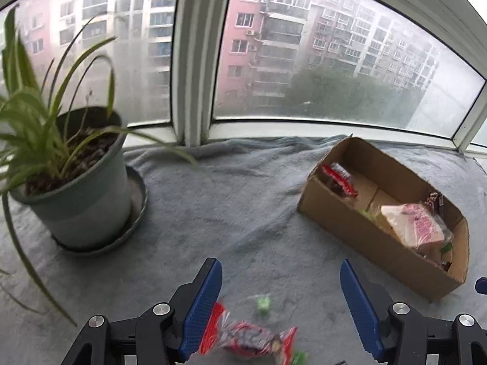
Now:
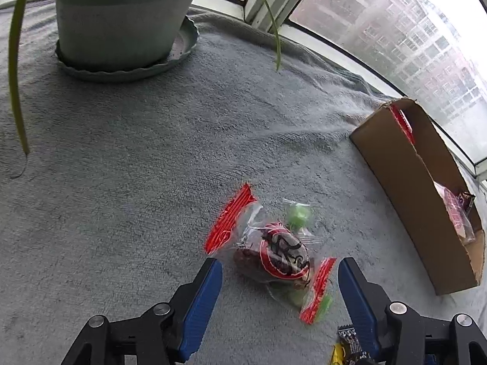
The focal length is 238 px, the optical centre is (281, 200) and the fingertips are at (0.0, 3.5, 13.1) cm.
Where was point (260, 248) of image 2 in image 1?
[233, 343]
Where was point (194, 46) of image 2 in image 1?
[147, 193]
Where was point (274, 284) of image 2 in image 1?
[254, 358]
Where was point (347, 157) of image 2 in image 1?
[298, 232]
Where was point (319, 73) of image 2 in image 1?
[255, 160]
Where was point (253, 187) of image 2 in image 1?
[225, 296]
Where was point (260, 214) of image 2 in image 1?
[230, 317]
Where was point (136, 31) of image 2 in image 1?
[100, 220]
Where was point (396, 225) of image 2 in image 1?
[362, 266]
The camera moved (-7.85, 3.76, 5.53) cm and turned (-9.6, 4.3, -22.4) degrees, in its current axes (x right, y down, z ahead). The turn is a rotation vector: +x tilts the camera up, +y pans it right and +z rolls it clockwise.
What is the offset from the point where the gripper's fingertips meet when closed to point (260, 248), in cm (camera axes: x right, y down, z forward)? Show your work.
In image 1: (233, 343)
Lens distortion: too large to triangulate
Depth: about 12.6 cm
Right of the camera = (x - centre x) * depth / focal length = (260 - 281) * 12.6 / 238 = -1.1 cm
Down from the camera = (y - centre y) * depth / focal length = (248 - 200) * 12.6 / 238 = 2.5 cm
From the fingertips = (right, down, depth) - fingertips = (-1.1, 2.5, 12.6) - (0.0, 3.5, 13.1) = (-1.1, -1.0, -0.5) cm
Would closing now pinch that exact spot? yes
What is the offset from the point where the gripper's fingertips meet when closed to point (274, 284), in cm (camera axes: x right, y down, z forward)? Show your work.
In image 1: (254, 358)
Lens distortion: too large to triangulate
Depth: about 13.6 cm
Right of the camera: about -0.4 cm
Down from the camera: about 5.0 cm
From the fingertips = (right, down, depth) - fingertips = (-0.4, 5.0, 13.6) - (0.0, 3.5, 13.1) = (-0.4, 1.5, 0.5) cm
Would closing now pinch that exact spot? maybe
